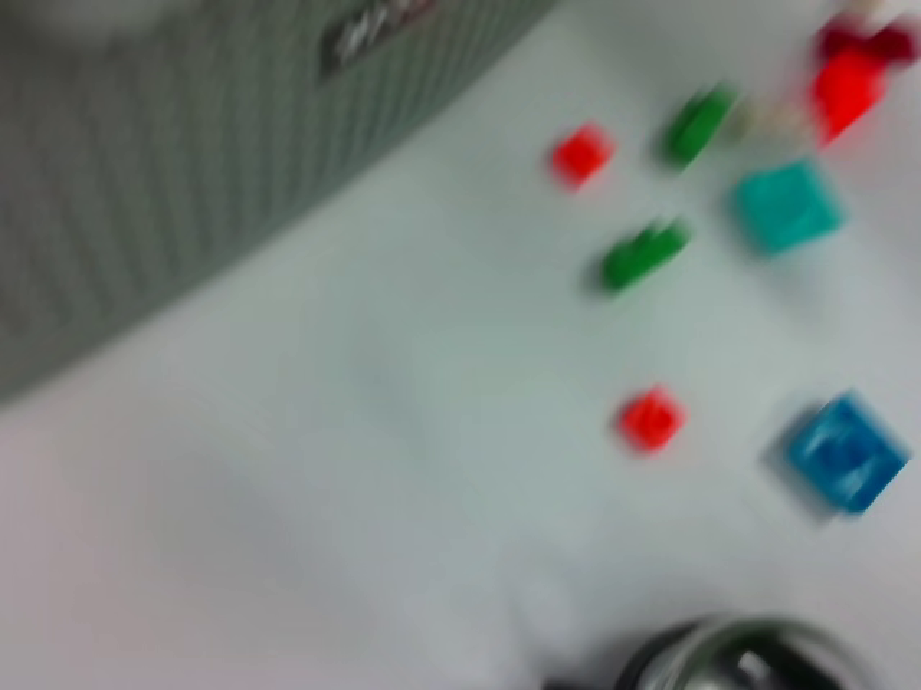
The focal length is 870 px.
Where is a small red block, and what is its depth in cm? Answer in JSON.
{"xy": [654, 417], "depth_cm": 29.8}
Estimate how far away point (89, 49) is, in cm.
15.0
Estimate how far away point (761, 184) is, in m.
0.330
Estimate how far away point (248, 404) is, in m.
0.273
